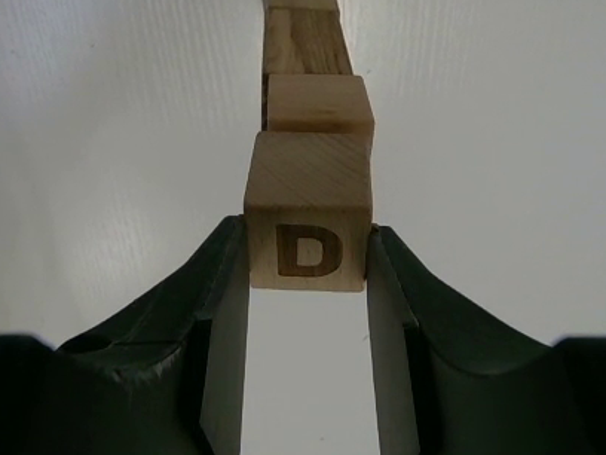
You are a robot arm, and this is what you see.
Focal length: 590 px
Input: What's the z-distance of the wood block at (309, 198) from the camera? In cm, please. Answer in a sentence.
Output: The camera sees the wood block at (309, 198) at a depth of 13.4cm.
Input: How wide must the gripper open to fit around the wood block at (309, 198)? In cm, please. Answer in a sentence.
Output: Side to side, the width of the wood block at (309, 198) is about 2.9cm.
